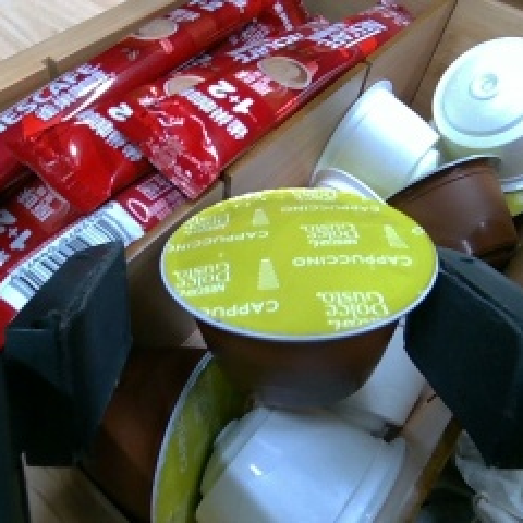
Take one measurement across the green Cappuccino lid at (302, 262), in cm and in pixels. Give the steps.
True size ≈ 4.7 cm
Endpoints: (162, 268), (436, 257)
Size in pixels = √((436 - 162)² + (268 - 257)²) = 274 px
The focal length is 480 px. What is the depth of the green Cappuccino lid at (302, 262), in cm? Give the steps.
Distance from the camera = focal length × true size / size in pixels = 480 × 4.7 / 274 = 8.2 cm
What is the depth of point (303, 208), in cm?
9.0
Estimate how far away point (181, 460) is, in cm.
10.0
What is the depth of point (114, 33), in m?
0.149
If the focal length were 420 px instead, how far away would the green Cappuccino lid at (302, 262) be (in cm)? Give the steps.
Distance from the camera = focal length × true size / size in pixels = 420 × 4.7 / 274 = 7.2 cm
